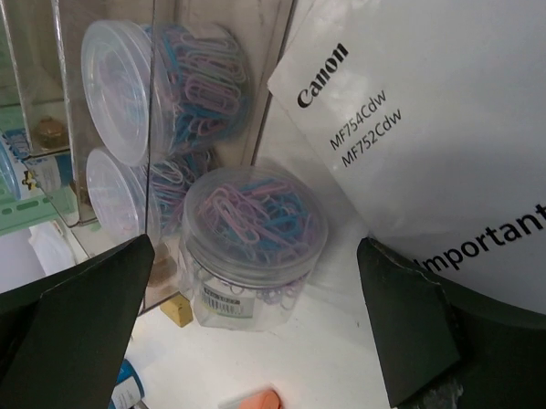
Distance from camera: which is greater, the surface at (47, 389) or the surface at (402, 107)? the surface at (402, 107)
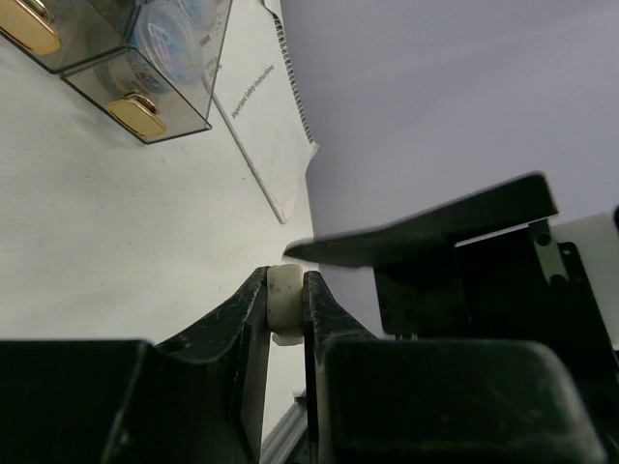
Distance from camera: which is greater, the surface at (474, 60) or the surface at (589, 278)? the surface at (474, 60)
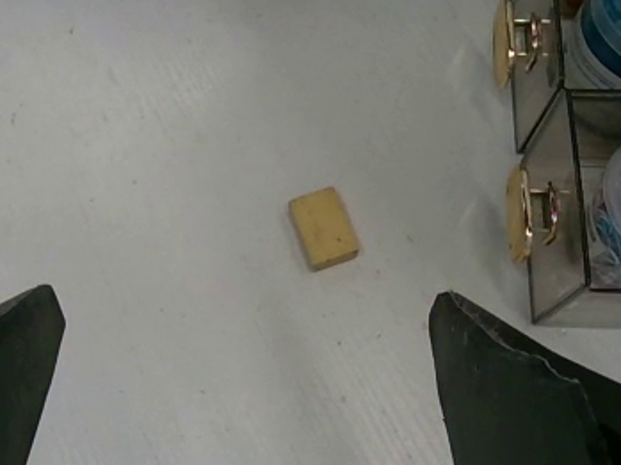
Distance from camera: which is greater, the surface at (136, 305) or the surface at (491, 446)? the surface at (136, 305)
